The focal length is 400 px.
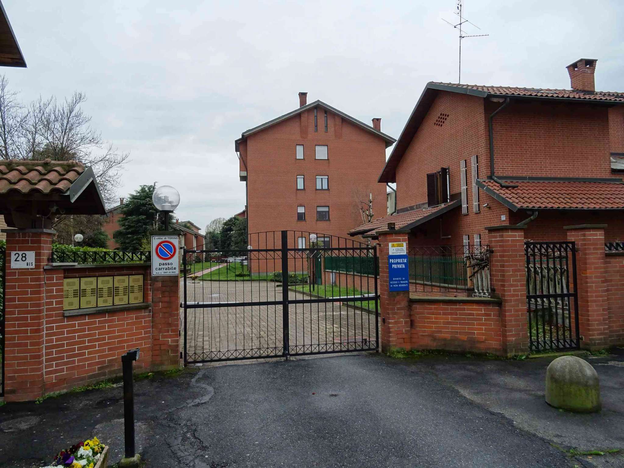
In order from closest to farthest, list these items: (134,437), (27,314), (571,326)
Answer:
(134,437) → (27,314) → (571,326)

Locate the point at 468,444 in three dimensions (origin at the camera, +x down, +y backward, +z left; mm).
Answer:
(2139, -4062, -1588)

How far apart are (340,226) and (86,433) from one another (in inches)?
1235

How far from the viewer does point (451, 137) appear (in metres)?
15.4

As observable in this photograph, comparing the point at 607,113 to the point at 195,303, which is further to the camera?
the point at 607,113

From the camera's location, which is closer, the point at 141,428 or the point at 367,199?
the point at 141,428

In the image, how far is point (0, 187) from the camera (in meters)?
4.74

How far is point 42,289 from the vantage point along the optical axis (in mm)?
5348

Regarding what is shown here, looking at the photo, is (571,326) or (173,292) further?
(571,326)

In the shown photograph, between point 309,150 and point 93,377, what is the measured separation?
3037cm

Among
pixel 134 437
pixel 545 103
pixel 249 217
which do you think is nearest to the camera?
pixel 134 437

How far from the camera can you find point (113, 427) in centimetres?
449

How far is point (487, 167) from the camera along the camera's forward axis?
13.1 m

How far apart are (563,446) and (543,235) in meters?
9.69

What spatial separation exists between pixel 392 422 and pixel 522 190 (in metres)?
10.1

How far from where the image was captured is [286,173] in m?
33.9

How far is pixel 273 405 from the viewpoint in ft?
16.8

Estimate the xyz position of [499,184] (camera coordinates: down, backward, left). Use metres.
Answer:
(-1.57, -12.59, -5.92)

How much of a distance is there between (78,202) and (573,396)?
7.20 metres

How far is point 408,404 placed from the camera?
512cm

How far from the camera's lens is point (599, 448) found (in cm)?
398

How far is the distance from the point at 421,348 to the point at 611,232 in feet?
30.5

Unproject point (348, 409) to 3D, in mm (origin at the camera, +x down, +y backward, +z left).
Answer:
(2187, -4992, -459)
